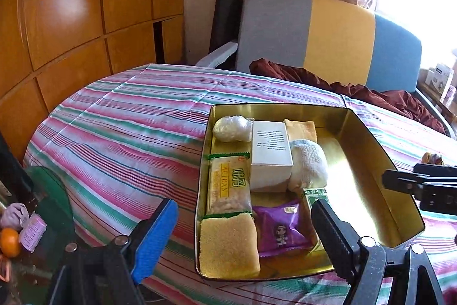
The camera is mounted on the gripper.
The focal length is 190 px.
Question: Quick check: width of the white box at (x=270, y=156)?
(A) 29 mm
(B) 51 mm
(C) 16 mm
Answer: (B) 51 mm

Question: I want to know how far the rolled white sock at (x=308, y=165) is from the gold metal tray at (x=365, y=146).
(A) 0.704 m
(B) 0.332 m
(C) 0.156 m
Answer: (C) 0.156 m

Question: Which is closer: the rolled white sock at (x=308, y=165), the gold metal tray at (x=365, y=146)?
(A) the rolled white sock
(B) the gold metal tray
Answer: (A) the rolled white sock

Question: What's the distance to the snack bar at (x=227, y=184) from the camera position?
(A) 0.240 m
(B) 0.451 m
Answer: (A) 0.240 m

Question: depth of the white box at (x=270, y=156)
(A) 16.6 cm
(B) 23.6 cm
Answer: (B) 23.6 cm

